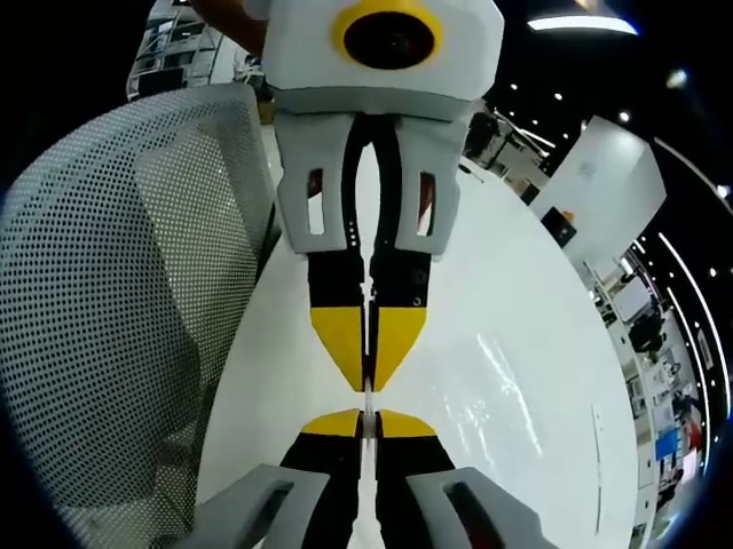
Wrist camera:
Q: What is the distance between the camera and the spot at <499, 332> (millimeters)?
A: 286 millimeters
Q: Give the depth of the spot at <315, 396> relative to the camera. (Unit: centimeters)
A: 15.6 centimeters
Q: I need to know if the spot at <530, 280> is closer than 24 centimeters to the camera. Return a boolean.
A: False
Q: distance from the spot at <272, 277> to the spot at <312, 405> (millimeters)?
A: 114 millimeters
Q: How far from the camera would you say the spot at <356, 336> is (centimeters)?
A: 11.6 centimeters
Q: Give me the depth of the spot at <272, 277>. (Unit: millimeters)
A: 203 millimeters
